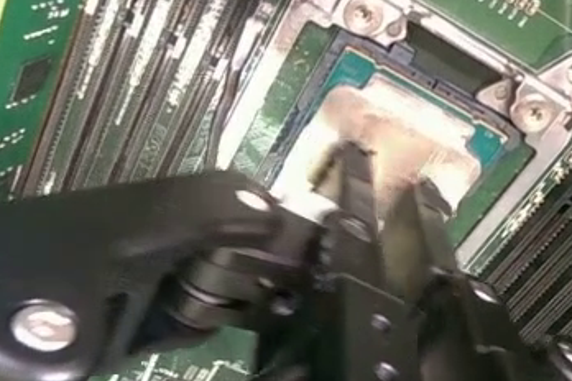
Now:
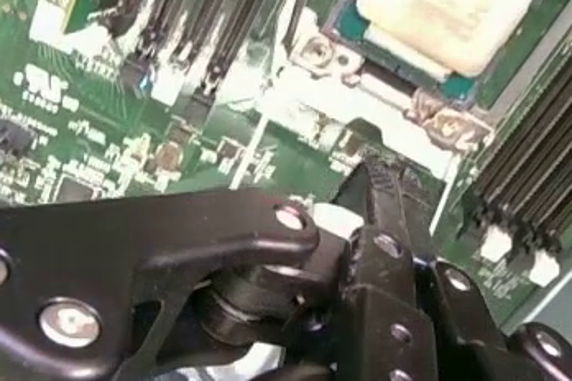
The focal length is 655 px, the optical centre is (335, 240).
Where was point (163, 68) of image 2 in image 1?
hidden
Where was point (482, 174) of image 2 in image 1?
hidden
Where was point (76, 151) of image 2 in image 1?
out of view
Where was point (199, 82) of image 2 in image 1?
hidden
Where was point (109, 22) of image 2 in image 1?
out of view
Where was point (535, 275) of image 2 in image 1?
out of view
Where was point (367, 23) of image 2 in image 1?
hidden
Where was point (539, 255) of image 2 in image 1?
out of view
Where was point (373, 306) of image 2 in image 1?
on the gripper
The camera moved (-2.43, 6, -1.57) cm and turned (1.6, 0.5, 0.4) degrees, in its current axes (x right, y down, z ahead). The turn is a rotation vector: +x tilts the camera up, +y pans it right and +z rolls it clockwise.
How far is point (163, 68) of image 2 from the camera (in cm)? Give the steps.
Same point in image 1: hidden, so can't triangulate
Depth by eye ≈ 18.5 cm
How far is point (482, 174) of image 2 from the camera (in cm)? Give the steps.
Same point in image 1: hidden, so can't triangulate
Depth by eye ≈ 21.7 cm
